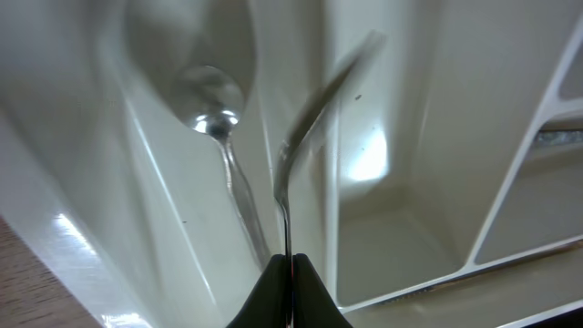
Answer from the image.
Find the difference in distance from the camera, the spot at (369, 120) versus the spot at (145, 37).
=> Roughly 4.5 cm.
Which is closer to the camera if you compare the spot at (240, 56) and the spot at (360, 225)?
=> The spot at (240, 56), I think.
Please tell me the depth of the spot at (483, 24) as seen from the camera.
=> I'd estimate 10.9 cm.
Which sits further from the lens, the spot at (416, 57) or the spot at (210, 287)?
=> It's the spot at (210, 287).
